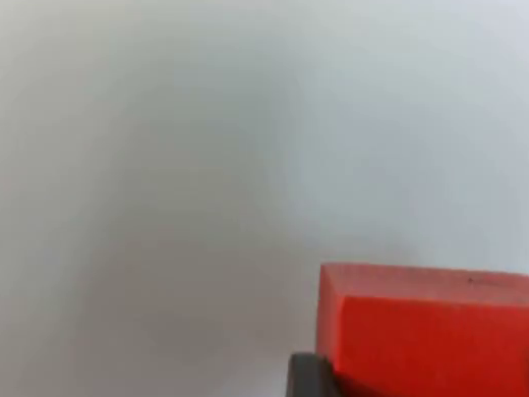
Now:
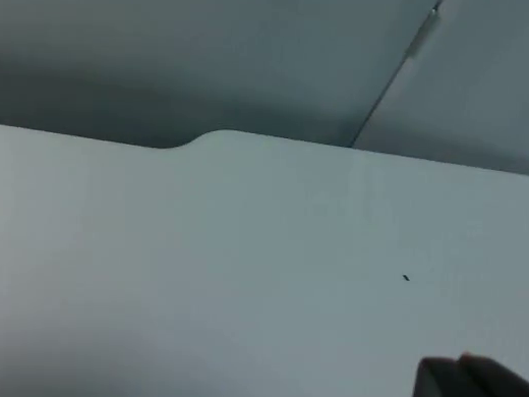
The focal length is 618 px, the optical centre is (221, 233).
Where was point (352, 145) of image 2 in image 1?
out of view
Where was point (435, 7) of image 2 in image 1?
out of view
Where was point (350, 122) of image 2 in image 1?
out of view
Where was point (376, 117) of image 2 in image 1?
out of view
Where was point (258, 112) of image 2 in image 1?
out of view
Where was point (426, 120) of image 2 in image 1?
out of view
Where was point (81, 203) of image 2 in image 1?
out of view
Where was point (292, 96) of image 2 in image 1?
out of view
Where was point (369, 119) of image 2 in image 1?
out of view
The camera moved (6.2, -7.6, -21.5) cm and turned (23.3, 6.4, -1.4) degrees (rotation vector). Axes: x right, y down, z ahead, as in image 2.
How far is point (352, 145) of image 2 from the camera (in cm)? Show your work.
Same point in image 1: out of view, so can't triangulate
Depth by eye: about 59.7 cm
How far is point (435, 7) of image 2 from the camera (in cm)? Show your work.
Same point in image 1: out of view, so can't triangulate
Depth by eye: about 45.5 cm
